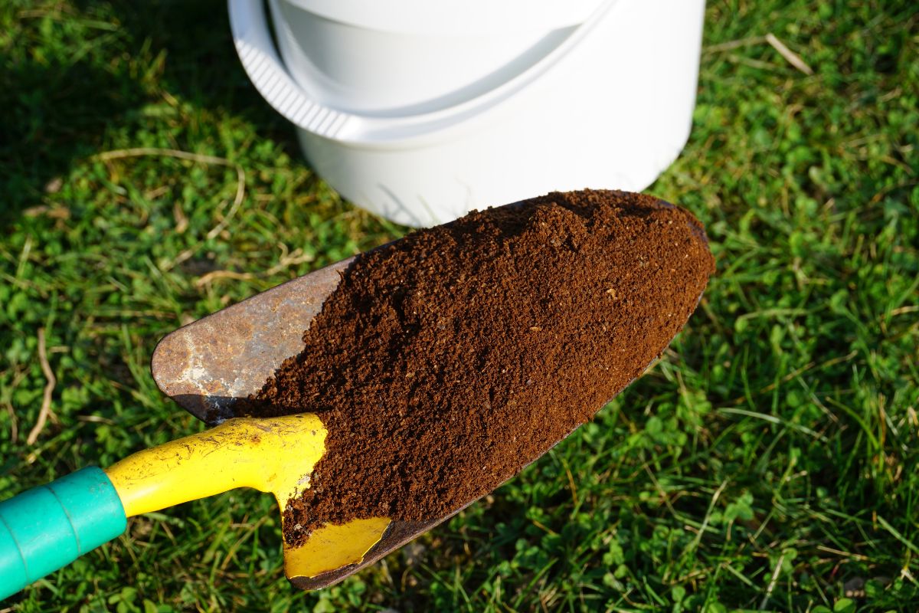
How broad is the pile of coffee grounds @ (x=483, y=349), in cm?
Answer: ~7.7 cm
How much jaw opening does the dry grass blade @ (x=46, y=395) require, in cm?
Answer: ~0.3 cm
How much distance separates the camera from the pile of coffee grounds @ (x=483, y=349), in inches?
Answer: ~15.3 in
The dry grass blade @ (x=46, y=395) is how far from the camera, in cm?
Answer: ~48.3 cm
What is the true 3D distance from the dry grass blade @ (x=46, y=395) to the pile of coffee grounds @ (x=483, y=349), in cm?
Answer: ~18.7 cm
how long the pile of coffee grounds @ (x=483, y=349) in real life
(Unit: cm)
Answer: ~15.3 cm
